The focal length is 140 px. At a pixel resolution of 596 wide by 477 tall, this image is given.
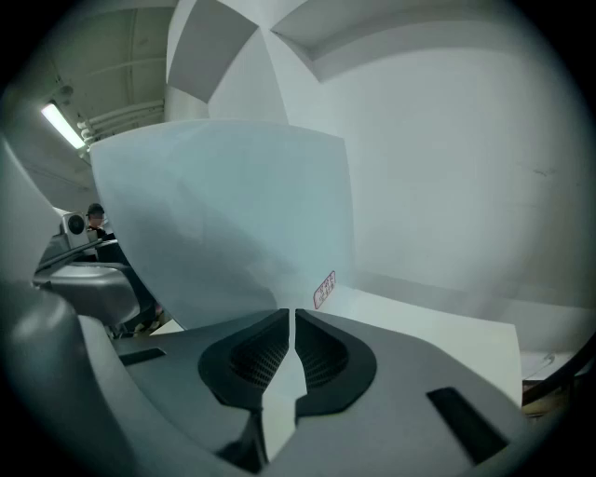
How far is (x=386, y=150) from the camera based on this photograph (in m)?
0.269

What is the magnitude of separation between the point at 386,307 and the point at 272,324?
0.289 m

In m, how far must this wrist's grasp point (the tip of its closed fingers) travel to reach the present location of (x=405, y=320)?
0.278

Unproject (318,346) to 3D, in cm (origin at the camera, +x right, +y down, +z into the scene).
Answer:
(1.3, 7.0, 7.7)

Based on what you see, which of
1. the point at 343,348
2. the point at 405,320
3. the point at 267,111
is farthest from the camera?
the point at 267,111

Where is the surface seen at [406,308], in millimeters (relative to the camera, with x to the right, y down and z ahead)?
(232, 151, 237)

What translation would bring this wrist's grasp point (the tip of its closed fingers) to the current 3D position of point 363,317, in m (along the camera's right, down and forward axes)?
(0.149, 0.117, 0.156)

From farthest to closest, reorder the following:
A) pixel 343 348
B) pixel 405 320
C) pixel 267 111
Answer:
1. pixel 267 111
2. pixel 405 320
3. pixel 343 348

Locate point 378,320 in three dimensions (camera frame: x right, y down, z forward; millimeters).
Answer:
(168, 170, 245)

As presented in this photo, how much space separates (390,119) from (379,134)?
0.172 ft

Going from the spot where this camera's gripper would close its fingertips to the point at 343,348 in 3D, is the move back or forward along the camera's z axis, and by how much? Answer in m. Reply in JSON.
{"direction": "back", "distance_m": 0.051}

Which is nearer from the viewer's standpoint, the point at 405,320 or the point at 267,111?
the point at 405,320

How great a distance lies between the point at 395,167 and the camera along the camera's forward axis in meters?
0.274

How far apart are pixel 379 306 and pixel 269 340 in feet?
0.939

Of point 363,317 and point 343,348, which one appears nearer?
point 343,348

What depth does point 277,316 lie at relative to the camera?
9.6 cm

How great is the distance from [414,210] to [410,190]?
0.168 ft

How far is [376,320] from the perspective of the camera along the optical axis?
0.247m

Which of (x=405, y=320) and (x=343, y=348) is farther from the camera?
(x=405, y=320)

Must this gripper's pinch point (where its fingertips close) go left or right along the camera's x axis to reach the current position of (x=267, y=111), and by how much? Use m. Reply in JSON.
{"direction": "left", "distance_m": 0.064}

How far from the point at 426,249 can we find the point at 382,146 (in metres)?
0.297

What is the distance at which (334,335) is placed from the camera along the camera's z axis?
6.6cm

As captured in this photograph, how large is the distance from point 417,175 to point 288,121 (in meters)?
0.329

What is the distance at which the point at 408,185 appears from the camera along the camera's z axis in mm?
277

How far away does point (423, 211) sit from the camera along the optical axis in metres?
0.285

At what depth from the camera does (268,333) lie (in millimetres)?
79

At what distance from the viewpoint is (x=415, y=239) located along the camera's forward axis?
1.026 ft
